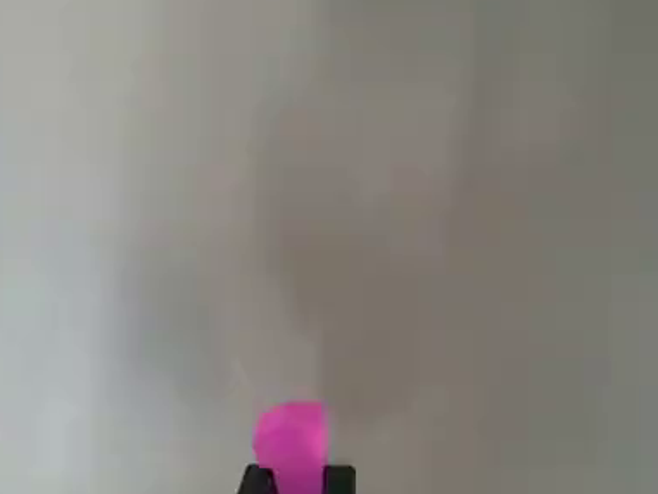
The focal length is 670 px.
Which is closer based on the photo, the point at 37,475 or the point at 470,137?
the point at 470,137

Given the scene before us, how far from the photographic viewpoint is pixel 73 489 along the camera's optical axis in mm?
203

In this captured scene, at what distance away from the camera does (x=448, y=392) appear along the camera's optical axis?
0.191m

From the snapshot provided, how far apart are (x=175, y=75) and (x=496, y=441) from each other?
5.38 inches

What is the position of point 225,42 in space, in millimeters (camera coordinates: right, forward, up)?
(-27, 180, 54)

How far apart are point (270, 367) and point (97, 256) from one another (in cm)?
5.8

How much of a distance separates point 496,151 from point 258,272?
7.3 centimetres

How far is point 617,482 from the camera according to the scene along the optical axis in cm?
19.1

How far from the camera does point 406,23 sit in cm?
17.6

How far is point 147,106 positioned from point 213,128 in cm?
1.9

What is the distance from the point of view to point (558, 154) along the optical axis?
17.9 cm

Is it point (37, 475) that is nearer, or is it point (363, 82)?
point (363, 82)

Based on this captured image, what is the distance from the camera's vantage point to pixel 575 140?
17.8 cm

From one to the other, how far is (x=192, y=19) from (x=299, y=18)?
2.8 centimetres

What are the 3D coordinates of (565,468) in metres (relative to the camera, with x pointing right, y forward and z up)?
(0.069, 0.191, -0.065)

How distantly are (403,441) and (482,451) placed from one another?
0.023m

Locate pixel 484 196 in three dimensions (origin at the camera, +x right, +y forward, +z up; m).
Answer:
(0.042, 0.182, 0.014)

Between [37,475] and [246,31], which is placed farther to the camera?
[37,475]

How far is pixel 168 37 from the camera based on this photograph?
0.180 metres

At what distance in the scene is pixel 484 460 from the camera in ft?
0.633

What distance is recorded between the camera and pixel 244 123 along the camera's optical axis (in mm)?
183
